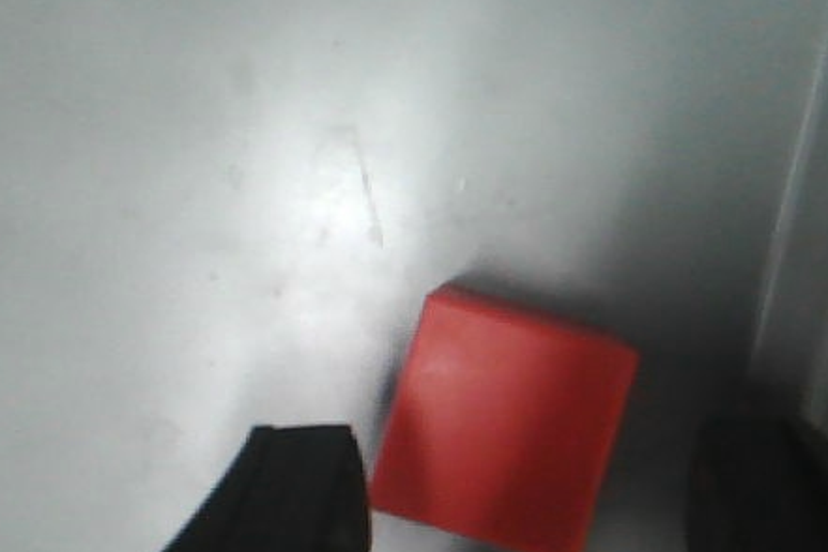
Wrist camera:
<question>Pushing the shallow grey tray seen at column 267, row 77 rightward: does that bring it nearer the image centre?</question>
<answer>yes</answer>
<question>Someone sees this photo directly on a screen. Which half, left or right, should they look at to find the shallow grey tray seen at column 267, row 77?</question>
<answer>left</answer>
